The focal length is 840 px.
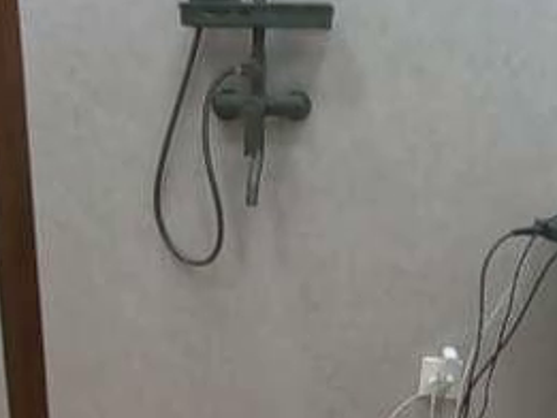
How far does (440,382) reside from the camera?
5.697 feet

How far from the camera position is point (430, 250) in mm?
1721

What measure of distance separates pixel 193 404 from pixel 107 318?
0.876 ft

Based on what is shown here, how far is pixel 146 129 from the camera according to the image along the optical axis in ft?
5.748

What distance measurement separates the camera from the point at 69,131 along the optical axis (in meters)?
1.774

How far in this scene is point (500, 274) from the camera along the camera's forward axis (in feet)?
5.609

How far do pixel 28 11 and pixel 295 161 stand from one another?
61.2cm

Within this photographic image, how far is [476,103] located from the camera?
166.9cm

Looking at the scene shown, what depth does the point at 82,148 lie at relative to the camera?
69.90 inches

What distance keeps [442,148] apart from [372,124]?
0.145m

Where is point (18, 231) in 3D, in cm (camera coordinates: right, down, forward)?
(-30.4, 2.7, 98.5)

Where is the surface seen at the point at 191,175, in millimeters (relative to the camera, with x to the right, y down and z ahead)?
(-179, -63, 1752)

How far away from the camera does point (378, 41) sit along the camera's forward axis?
1.675m

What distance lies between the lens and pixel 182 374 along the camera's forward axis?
1827 mm

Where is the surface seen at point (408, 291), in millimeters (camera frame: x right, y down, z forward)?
(269, 172, 1740)

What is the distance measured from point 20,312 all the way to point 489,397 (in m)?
1.099

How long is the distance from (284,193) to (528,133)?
1.597ft

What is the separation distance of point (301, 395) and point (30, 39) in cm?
92.8
